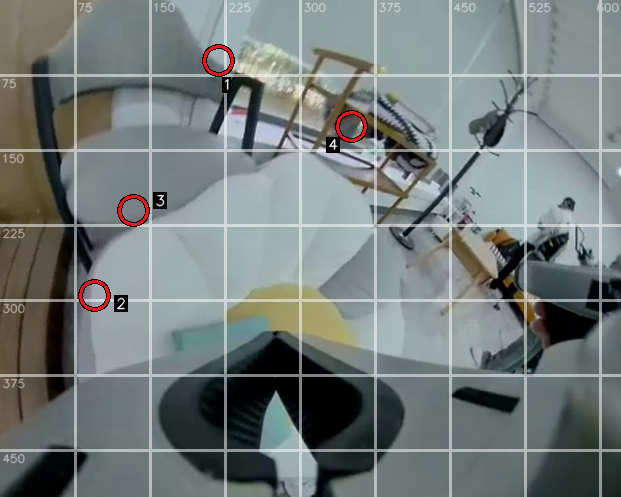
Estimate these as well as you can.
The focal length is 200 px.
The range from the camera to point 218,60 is 43.3 centimeters.
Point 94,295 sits 17.1 centimeters from the camera.
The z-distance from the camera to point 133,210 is 23.7 centimeters.
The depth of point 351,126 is 126.2 centimeters.
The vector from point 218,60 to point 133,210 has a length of 56.2 centimeters.
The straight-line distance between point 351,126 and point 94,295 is 152.7 centimeters.
